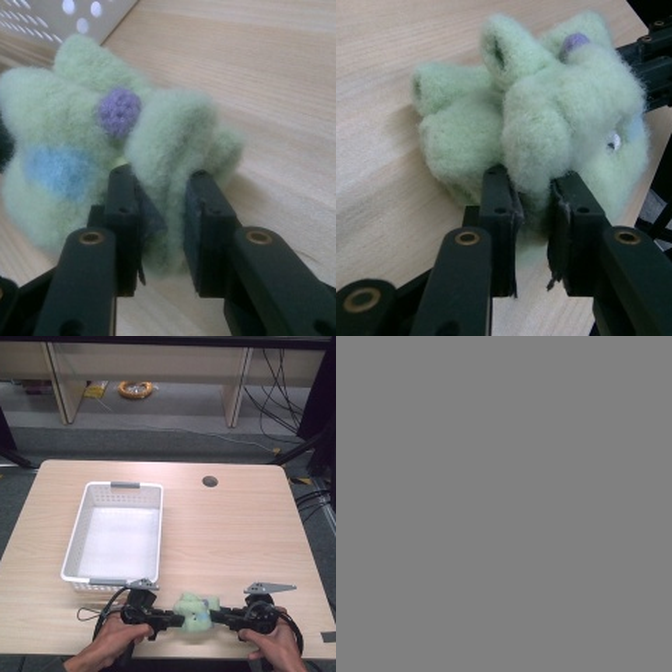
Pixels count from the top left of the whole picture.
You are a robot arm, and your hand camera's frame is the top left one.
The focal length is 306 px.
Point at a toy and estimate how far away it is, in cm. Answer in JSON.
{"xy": [63, 118], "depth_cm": 9.6}
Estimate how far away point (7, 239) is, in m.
0.18
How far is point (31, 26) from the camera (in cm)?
22.6
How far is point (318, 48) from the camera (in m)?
0.14
